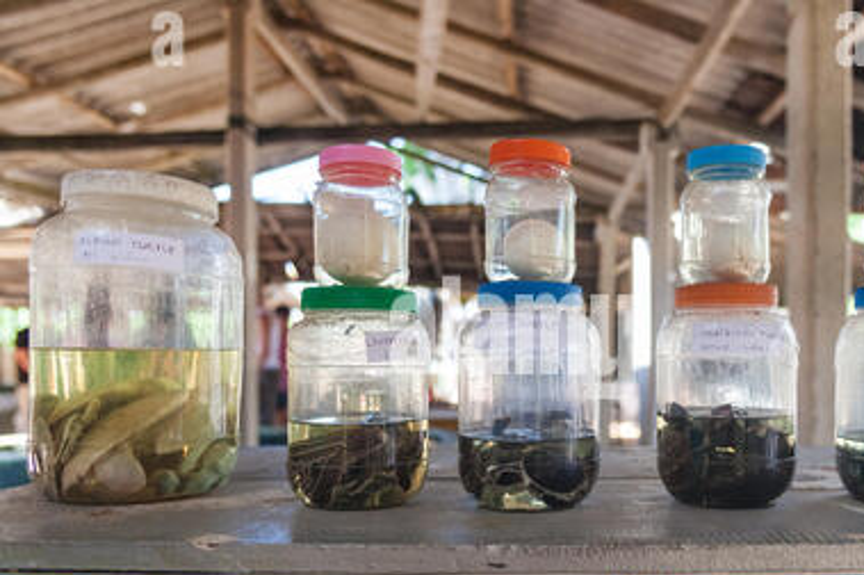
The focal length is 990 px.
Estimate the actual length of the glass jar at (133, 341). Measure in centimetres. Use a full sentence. The estimated length of the glass jar at (133, 341) is 26.4 cm.
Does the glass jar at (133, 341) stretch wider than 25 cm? No
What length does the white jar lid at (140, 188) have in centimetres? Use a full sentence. A ruler laid along the white jar lid at (140, 188) would read about 12.3 cm.
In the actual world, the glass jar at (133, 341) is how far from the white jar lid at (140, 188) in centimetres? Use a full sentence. As the crow flies, the glass jar at (133, 341) to the white jar lid at (140, 188) is 12.3 cm.
